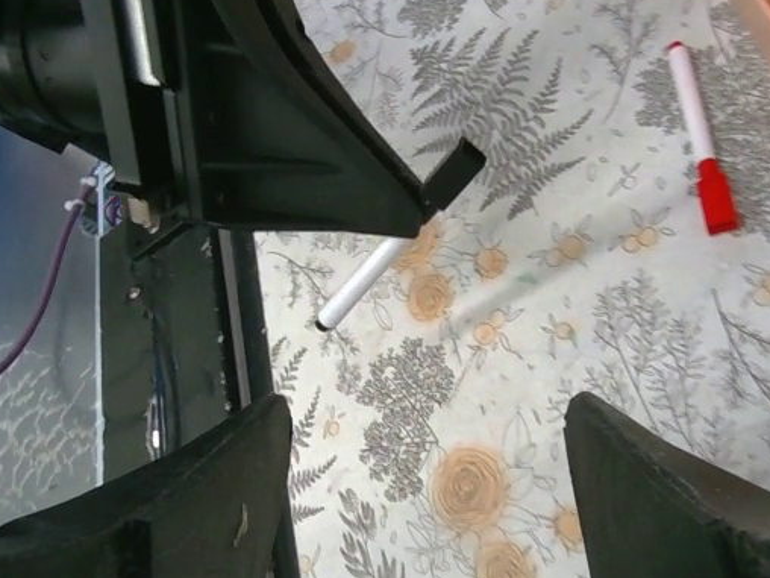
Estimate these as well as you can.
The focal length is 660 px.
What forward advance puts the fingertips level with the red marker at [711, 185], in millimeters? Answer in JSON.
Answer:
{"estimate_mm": 149}
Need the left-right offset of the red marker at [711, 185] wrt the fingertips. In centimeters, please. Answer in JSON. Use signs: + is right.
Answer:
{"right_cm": 12.3}
